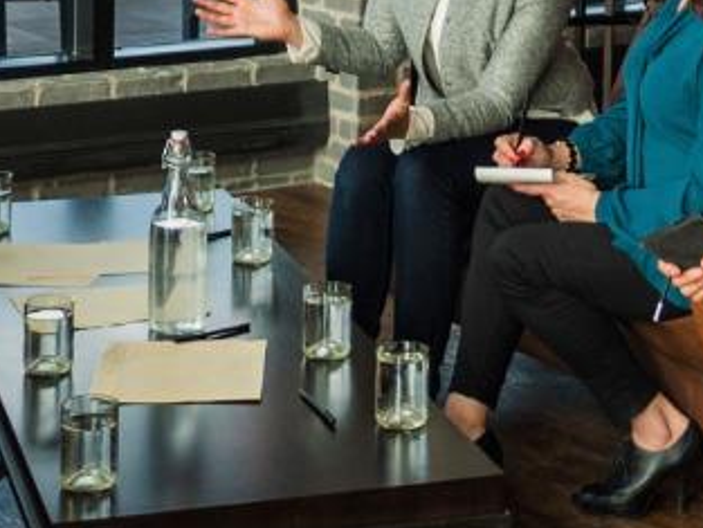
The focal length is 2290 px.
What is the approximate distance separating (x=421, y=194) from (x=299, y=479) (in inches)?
59.8

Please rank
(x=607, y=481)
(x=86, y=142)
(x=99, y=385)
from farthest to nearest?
(x=86, y=142), (x=607, y=481), (x=99, y=385)

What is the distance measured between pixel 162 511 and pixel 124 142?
12.7 feet

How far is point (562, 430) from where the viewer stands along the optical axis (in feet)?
15.5

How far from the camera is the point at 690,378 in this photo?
4279 mm

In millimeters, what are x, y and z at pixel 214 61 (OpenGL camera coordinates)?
(-419, 619, -6999)

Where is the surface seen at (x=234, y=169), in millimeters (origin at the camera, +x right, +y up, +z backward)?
(-358, 290, -7028)

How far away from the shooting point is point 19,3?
6734 millimetres

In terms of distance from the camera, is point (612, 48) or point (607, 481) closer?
point (607, 481)

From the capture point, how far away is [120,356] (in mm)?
3583

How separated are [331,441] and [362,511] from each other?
19 cm

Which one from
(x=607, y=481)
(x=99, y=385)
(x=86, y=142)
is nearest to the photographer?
(x=99, y=385)

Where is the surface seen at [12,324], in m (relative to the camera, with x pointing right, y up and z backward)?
(-0.56, -0.10, -3.77)

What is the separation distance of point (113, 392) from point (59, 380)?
0.11 meters

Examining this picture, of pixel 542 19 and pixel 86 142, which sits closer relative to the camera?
pixel 542 19

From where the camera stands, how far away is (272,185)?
23.3 feet

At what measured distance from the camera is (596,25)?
24.1ft

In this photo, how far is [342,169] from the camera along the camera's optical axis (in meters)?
4.74

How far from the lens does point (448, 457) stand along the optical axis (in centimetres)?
322

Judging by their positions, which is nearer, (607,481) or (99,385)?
(99,385)

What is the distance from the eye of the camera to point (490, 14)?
466 centimetres

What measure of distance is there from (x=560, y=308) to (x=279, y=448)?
1123 millimetres

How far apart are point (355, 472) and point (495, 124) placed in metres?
1.59
